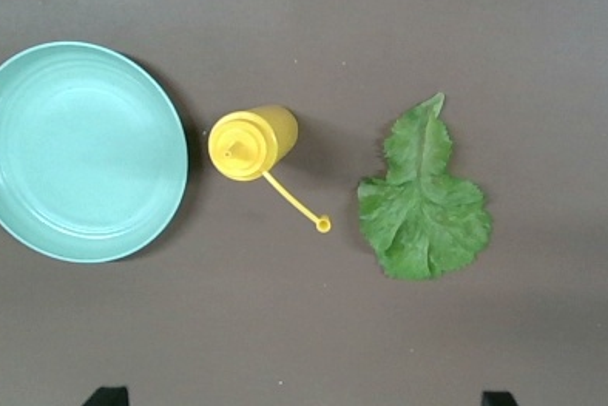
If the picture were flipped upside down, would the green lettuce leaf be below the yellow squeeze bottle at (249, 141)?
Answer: no
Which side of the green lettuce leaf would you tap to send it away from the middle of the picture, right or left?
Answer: left
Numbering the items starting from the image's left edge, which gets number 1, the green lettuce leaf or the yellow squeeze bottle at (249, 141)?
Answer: the yellow squeeze bottle
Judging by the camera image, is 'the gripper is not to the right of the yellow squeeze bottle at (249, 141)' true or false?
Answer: false
